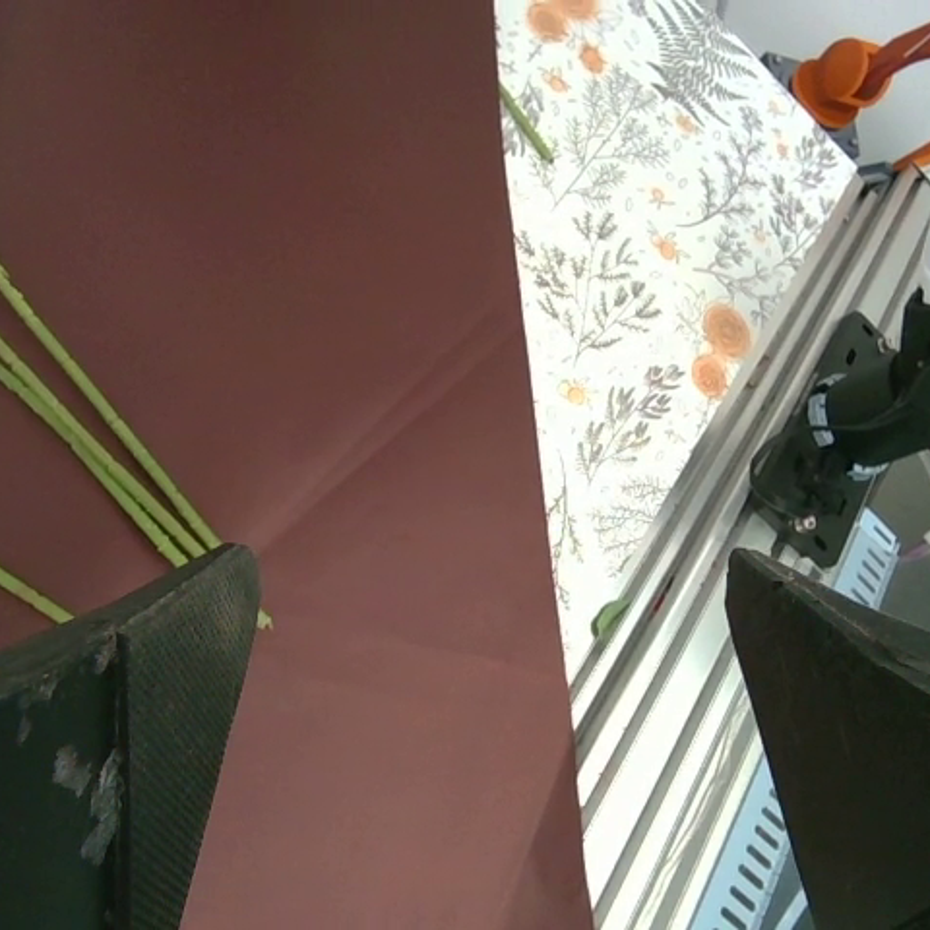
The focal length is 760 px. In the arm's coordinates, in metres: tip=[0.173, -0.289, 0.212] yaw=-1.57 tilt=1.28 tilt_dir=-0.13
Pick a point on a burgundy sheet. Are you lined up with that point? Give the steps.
Burgundy sheet: at (243, 198)
Spot straight below the gripper: (295, 670)
Offset right in the picture ≈ -0.051 m
Offset up in the picture ≈ 0.222 m
Picture right, in the arm's axes = (cos(yaw), sin(yaw)) = (cos(-1.57), sin(-1.57)) = (0.001, -1.000)
Picture up, in the arm's axes = (-sin(yaw), cos(yaw)) = (1.000, 0.001)
Move = offset right * picture right + offset up * picture up = -0.051 * (0.001, -1.000) + 0.222 * (1.000, 0.001) = (0.222, 0.051) m
Target = tip + move = (0.173, -0.289) + (0.222, 0.051) = (0.395, -0.238) m
Distance to move = sqrt(0.222^2 + 0.051^2) = 0.228 m
Lined up (within 0.02 m)? 0.228 >= 0.02, so no
